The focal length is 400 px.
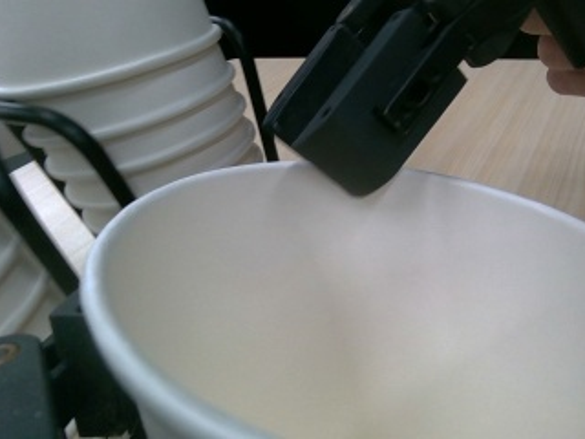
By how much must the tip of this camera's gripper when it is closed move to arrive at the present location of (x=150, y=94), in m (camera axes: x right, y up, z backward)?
(-0.067, 0.051, -0.030)

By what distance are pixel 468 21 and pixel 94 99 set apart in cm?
11.6

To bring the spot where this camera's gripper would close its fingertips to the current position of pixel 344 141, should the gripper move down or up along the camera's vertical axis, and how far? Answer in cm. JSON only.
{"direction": "up", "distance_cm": 2.6}

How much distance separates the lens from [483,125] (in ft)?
1.049

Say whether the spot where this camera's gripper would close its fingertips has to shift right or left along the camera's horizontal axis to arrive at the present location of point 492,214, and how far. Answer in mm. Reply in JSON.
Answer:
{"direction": "right", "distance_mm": 29}

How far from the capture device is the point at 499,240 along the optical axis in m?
0.088

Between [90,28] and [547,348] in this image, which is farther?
[90,28]

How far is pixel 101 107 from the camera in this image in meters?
0.137

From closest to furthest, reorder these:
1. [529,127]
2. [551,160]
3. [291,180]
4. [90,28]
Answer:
[291,180] → [90,28] → [551,160] → [529,127]

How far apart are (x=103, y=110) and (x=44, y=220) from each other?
26.1cm

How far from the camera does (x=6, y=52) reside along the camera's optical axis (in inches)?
5.27

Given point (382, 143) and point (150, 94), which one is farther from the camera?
point (150, 94)

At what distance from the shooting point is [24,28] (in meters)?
0.128

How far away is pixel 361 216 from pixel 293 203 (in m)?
0.018

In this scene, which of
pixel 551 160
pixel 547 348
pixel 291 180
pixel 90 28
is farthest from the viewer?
pixel 551 160

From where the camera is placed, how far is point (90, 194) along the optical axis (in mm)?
156

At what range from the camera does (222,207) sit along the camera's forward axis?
0.092 metres

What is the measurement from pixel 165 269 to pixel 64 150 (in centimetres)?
9.2

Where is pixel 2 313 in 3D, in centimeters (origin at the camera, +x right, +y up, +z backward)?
(-8.4, -2.8, -12.2)

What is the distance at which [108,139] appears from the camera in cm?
14.3

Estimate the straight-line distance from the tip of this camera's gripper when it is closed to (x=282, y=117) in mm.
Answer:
46

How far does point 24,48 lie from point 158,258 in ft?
0.325

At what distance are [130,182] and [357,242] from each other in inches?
3.64

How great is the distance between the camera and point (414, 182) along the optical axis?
9.8cm

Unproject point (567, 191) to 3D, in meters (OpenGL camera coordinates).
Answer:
(0.173, 0.018, -0.236)

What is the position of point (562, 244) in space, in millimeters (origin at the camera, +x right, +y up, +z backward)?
(56, -5, -79)

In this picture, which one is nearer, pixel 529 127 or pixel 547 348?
pixel 547 348
